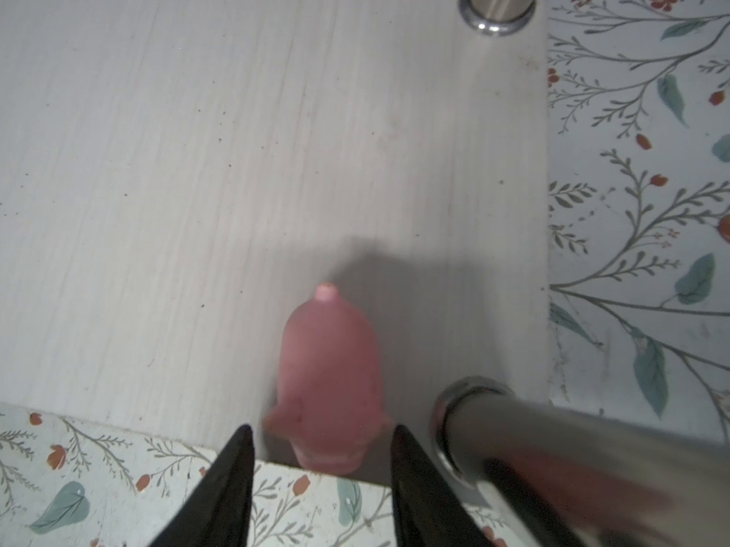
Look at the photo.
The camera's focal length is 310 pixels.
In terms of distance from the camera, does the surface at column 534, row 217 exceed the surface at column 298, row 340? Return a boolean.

True

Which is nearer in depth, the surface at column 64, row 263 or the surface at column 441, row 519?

surface at column 441, row 519

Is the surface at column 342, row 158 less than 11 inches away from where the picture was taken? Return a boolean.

True

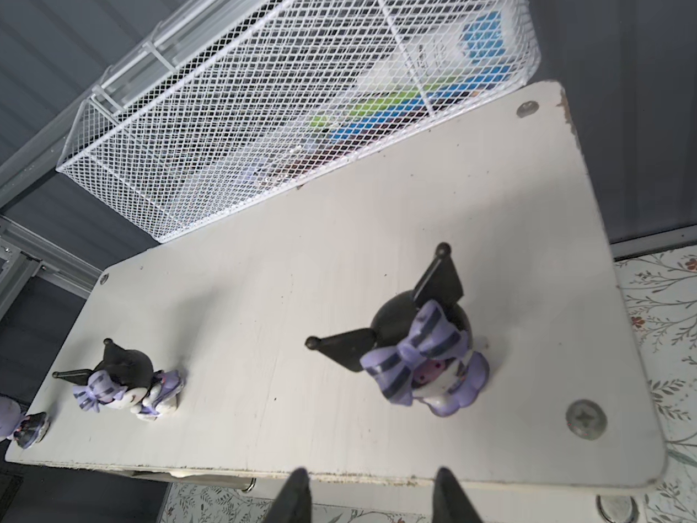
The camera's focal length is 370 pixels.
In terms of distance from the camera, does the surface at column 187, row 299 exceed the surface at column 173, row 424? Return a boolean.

True

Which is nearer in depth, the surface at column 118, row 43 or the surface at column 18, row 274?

surface at column 118, row 43

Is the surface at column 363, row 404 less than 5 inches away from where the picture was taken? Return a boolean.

False

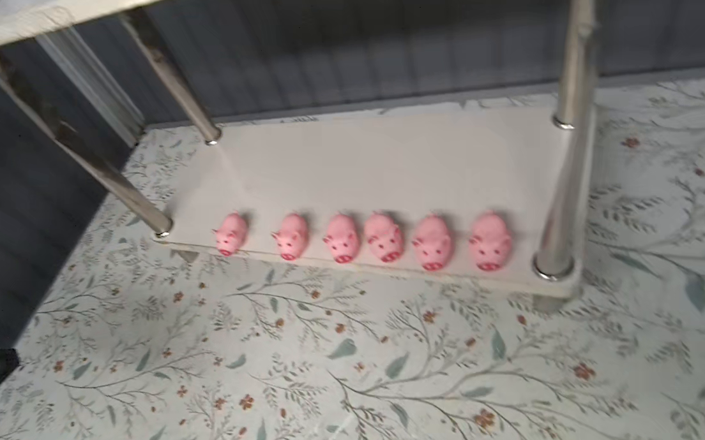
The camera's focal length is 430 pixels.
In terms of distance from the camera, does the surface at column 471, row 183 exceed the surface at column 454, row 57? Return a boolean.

False

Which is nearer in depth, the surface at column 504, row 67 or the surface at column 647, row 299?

surface at column 647, row 299

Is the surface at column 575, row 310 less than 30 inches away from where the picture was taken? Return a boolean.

True

